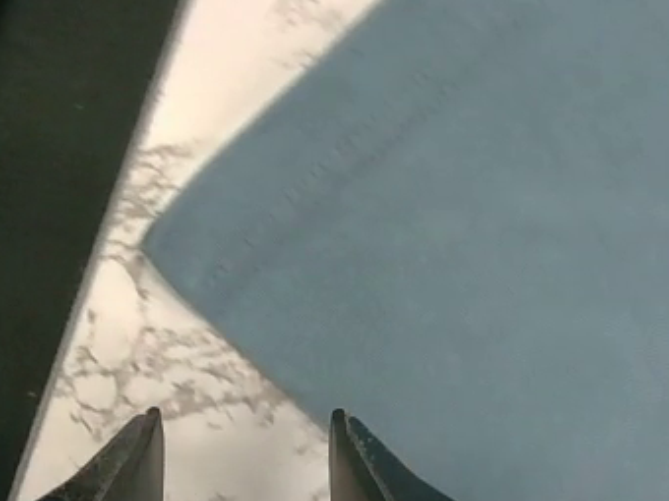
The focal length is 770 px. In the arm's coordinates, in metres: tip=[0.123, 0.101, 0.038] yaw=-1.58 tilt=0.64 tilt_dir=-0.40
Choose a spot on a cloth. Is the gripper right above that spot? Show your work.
Cloth: pixel (553, 228)
Spot straight below the gripper: (210, 396)
Offset right in the image ≈ 0.085 m
Offset up in the image ≈ 0.036 m
Image right, in the arm's axes = (cos(yaw), sin(yaw)) = (cos(-1.58), sin(-1.58)) = (-0.009, -1.000)
Image up, in the arm's axes = (-sin(yaw), cos(yaw)) = (1.000, -0.009)
Move = offset right × image right + offset up × image up = 0.085 × (-0.009, -1.000) + 0.036 × (1.000, -0.009) = (0.035, -0.085) m
New position = tip + move = (0.123, 0.101) + (0.035, -0.085) = (0.158, 0.016) m
Length of the move = √(0.035² + (-0.085)²) = 0.092 m
Lined up (within 0.02 m)? 0.092 ≥ 0.02, so no
